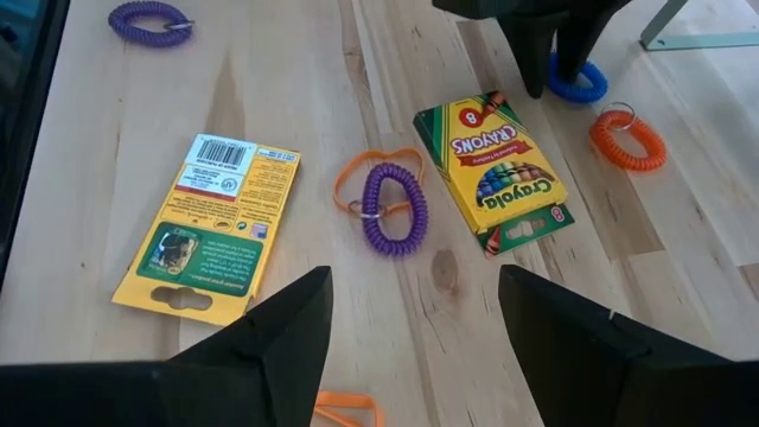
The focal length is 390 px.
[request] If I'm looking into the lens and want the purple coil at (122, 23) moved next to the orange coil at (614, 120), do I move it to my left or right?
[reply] Left
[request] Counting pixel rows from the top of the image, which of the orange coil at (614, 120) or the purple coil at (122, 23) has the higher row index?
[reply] The orange coil
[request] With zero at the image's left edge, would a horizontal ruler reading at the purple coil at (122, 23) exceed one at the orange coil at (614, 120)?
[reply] No
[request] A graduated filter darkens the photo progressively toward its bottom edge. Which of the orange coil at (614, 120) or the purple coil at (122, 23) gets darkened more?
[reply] The orange coil
